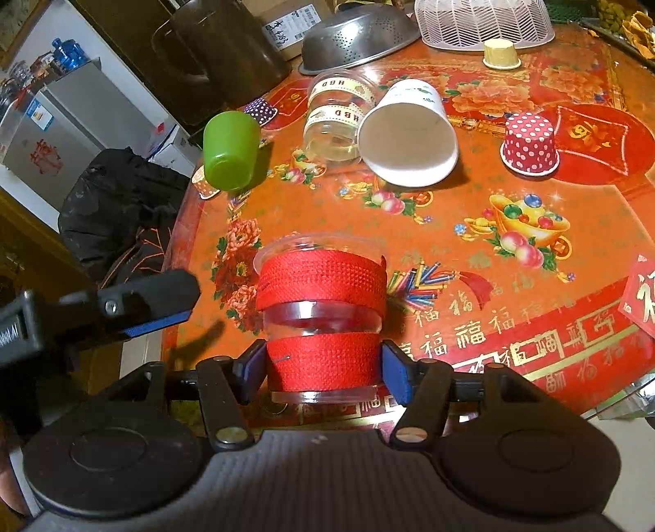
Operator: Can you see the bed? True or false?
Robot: False
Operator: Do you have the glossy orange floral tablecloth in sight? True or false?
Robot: True
